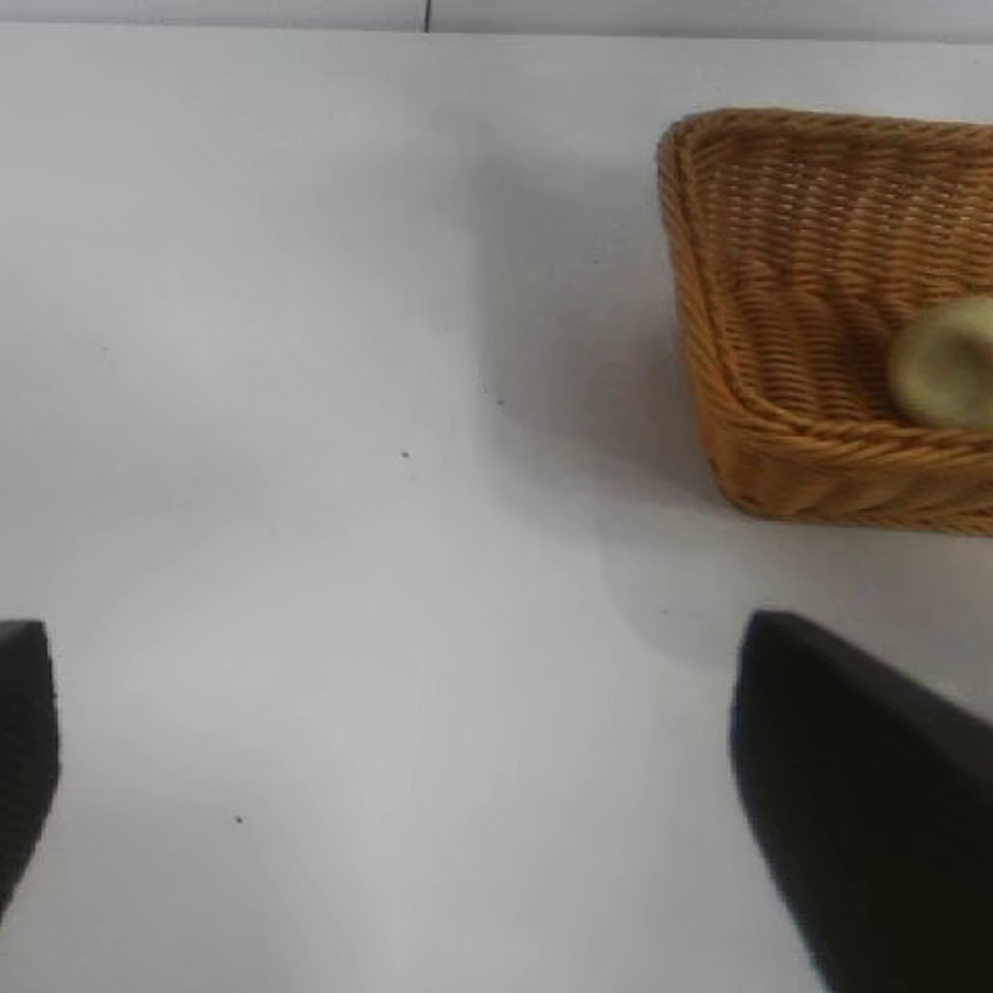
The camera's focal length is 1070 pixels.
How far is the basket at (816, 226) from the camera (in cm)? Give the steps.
Actual size ≈ 17.8 cm
Edge pixels: (857, 118), (857, 522)
Apparent size = 522 − 118 = 404 px
Distance from the camera = focal length × actual size ÷ apparent size = 1070 × 17.8 ÷ 404 = 47.1 cm
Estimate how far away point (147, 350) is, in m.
0.49
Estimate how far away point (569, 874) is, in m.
0.35
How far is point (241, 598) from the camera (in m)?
0.41
